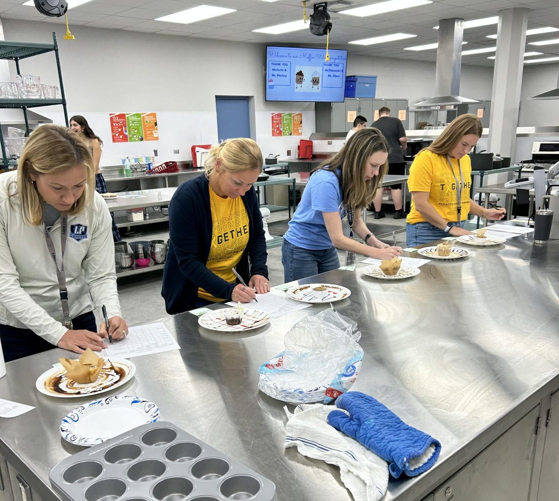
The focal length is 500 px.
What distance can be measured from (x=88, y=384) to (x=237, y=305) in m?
0.68

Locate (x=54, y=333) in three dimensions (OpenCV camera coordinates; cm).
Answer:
(-68, 25, 151)

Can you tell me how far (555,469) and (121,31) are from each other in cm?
760

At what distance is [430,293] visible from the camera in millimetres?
1967

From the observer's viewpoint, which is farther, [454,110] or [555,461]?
[454,110]

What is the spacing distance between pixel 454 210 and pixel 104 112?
5915mm

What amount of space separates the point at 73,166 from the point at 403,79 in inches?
439

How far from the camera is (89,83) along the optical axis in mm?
7062

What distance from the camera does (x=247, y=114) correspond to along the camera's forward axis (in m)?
9.14

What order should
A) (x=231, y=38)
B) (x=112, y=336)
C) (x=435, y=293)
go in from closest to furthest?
1. (x=112, y=336)
2. (x=435, y=293)
3. (x=231, y=38)

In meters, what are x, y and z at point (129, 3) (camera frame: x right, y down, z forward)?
(-1.76, -2.89, 5.79)

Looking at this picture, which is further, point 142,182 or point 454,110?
point 454,110

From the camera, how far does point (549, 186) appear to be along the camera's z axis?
284 cm

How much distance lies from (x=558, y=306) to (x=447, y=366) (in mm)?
709

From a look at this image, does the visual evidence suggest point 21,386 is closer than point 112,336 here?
Yes

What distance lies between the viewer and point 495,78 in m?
7.08

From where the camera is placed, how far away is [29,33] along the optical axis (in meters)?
6.47

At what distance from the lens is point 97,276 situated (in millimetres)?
1764

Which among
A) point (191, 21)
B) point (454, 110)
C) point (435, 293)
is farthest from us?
point (454, 110)

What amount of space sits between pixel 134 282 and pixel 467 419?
170 inches

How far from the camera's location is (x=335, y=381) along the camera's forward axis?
1.15 m

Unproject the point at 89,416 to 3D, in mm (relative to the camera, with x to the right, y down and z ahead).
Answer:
(-426, 372, 1109)

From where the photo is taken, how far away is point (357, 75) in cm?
988
